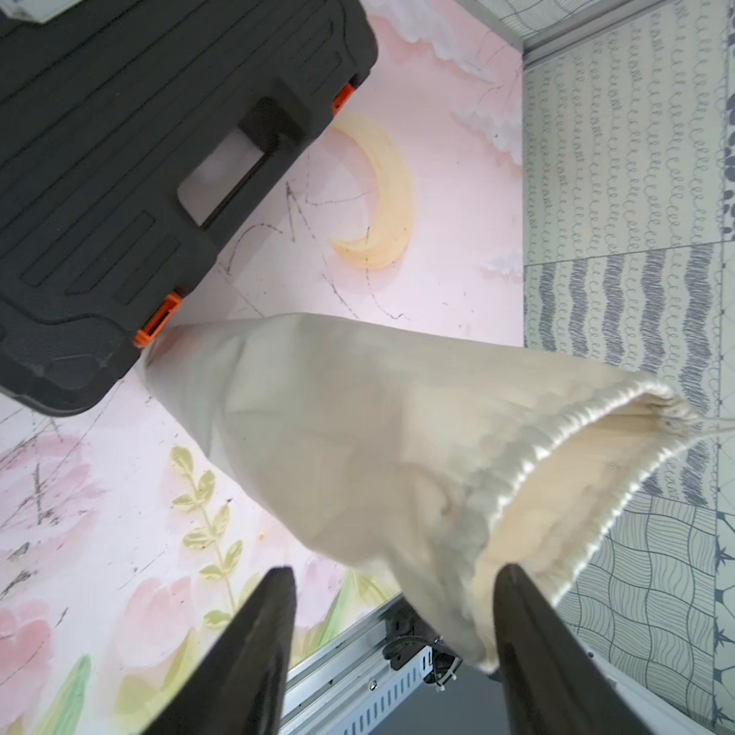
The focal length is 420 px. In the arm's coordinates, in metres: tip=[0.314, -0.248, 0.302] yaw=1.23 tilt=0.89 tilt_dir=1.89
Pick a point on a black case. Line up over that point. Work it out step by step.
Black case: pixel (6, 145)
Where the gripper would land: (116, 435)
Gap right in the picture ~ -0.063 m
Gap up in the picture ~ 0.144 m
Picture right, in the arm's axes = (cos(yaw), sin(yaw)) = (cos(1.23), sin(1.23)) = (0.334, 0.942)
Picture up, in the arm's axes = (-sin(yaw), cos(yaw)) = (-0.942, 0.334)
Move = gap right * picture right + gap up * picture up = -0.063 * (0.334, 0.942) + 0.144 * (-0.942, 0.334) = (-0.157, -0.011) m
Goal = tip + move = (0.314, -0.248) + (-0.157, -0.011) = (0.157, -0.259) m
Length of the move = sqrt((-0.157)**2 + (-0.011)**2) = 0.157 m
Lined up already (within 0.02 m)? 0.157 >= 0.02, so no
